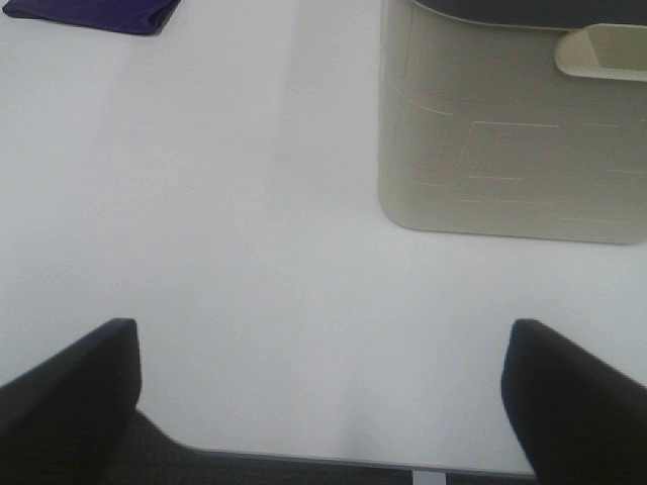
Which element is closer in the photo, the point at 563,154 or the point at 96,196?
the point at 563,154

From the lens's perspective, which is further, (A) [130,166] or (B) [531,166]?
(A) [130,166]

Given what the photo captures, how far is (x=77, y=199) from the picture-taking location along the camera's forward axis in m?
0.405

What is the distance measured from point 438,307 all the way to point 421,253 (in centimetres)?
4.5

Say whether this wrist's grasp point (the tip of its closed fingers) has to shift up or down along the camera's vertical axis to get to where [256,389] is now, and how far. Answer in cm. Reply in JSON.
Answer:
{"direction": "down", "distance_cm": 7.4}

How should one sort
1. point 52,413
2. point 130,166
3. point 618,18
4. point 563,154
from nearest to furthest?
point 52,413, point 618,18, point 563,154, point 130,166

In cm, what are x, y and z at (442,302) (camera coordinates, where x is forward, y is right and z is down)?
(36.0, 8.4, 5.5)

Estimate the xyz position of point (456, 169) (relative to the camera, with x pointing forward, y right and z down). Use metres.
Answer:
(0.316, 0.083, -0.035)

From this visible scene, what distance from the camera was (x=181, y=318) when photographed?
1.150 ft

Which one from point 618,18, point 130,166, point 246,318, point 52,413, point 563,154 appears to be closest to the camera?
point 52,413

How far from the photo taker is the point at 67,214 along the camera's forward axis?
1.302 ft

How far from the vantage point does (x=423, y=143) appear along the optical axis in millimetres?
300

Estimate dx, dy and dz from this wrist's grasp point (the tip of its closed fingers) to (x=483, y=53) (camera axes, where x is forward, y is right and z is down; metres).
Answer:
(0.116, 0.074, -0.111)

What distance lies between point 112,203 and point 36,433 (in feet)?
1.155

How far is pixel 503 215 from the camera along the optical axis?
0.359 meters

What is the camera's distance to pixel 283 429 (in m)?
0.312

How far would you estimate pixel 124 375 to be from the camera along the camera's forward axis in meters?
0.109

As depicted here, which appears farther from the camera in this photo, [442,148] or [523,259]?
[523,259]

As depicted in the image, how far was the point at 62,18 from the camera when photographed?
52.5cm

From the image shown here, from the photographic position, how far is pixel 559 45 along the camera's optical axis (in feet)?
0.749

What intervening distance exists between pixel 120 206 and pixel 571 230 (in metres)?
0.342

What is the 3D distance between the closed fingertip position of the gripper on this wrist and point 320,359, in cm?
22.3

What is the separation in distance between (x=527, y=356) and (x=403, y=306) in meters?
0.249

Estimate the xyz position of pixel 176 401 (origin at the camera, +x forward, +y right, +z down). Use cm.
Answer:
(32.1, -9.3, 11.1)

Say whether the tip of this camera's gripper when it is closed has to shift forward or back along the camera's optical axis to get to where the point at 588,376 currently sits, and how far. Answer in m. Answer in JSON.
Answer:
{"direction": "back", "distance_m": 0.029}

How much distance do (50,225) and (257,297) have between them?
0.173 meters

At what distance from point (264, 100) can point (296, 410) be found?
28.0 cm
